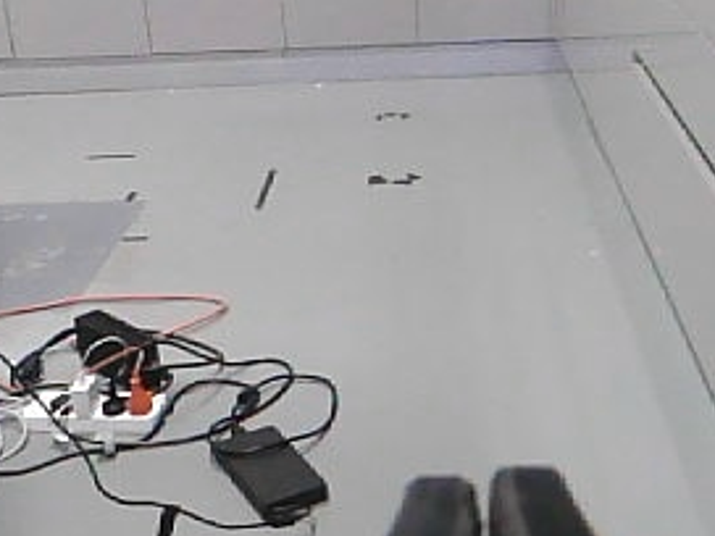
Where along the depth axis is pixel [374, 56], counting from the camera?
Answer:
Roughly 12.7 feet from the viewpoint.
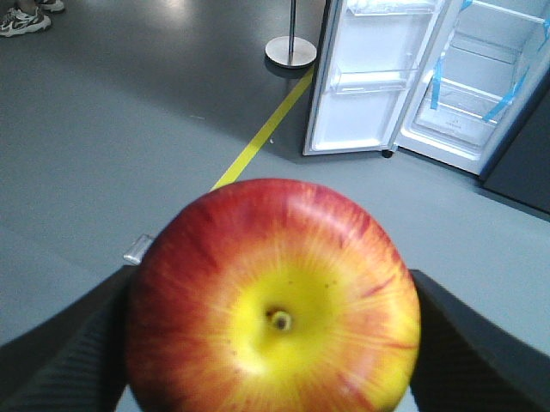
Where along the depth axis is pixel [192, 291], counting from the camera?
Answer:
Roughly 0.3 feet from the viewpoint.
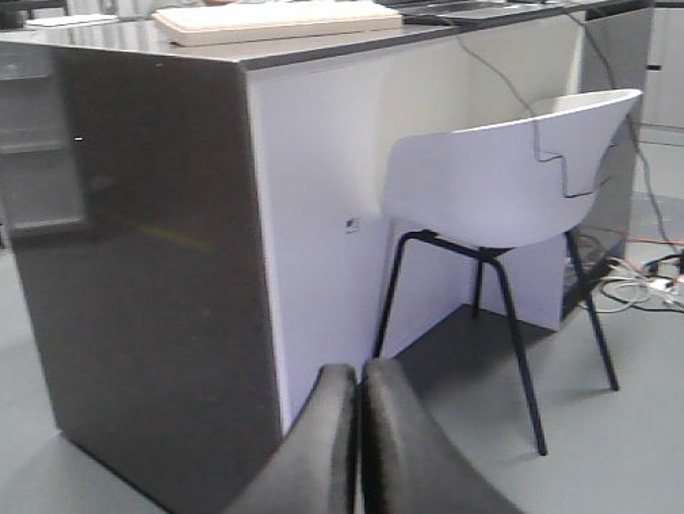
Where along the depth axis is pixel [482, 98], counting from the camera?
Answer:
Roughly 6.1 feet from the viewpoint.
